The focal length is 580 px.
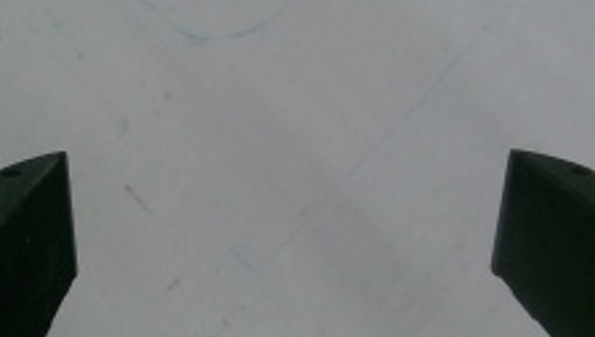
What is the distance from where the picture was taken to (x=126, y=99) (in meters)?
0.238

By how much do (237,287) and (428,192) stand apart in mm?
89

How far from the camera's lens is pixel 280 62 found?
0.807ft

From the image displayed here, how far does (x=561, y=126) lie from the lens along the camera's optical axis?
25.5 cm

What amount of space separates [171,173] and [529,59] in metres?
0.160

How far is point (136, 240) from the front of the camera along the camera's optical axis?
23.4 cm

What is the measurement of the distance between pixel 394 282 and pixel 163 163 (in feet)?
0.352

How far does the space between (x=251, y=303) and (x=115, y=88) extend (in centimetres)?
10.7

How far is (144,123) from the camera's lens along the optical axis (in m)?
0.238

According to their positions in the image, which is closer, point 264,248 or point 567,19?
point 264,248

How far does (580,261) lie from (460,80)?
0.174 metres

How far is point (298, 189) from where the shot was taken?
242 mm

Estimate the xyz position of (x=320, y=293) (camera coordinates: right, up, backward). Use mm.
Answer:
(8, -51, -240)

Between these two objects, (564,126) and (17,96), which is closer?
(17,96)

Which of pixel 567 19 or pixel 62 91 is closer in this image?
pixel 62 91

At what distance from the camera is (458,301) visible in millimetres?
245

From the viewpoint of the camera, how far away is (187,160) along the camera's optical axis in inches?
9.40

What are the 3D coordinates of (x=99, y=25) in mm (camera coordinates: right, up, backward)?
(-86, 62, -240)

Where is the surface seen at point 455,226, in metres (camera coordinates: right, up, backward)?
(0.064, -0.024, -0.247)

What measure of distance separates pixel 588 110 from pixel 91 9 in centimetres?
21.6

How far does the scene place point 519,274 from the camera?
0.103m
